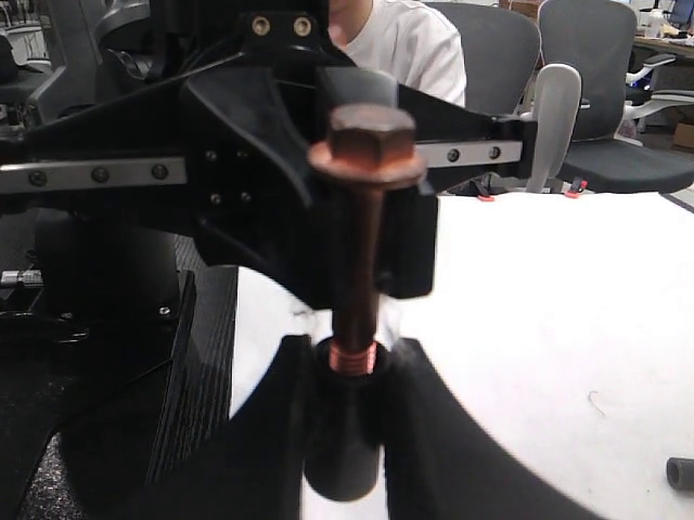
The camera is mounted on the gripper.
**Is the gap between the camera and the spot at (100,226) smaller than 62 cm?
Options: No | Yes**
Yes

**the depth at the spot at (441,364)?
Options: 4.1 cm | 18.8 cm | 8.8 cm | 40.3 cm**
40.3 cm

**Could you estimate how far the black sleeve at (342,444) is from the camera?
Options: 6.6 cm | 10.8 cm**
10.8 cm

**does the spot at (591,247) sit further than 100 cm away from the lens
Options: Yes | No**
No

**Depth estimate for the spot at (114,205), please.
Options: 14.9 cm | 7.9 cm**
14.9 cm

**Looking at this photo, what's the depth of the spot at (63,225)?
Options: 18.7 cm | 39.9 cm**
39.9 cm

